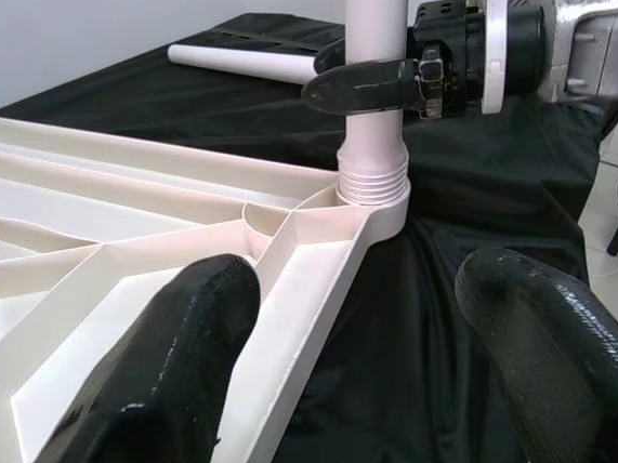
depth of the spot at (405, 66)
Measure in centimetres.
21.4 centimetres
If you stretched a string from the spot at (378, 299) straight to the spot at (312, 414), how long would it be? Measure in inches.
3.2 inches
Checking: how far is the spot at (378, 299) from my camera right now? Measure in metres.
0.266 metres
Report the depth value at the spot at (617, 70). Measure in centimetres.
19.5 centimetres
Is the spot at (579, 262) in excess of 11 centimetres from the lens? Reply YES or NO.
YES
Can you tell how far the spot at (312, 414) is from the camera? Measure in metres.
0.218 metres
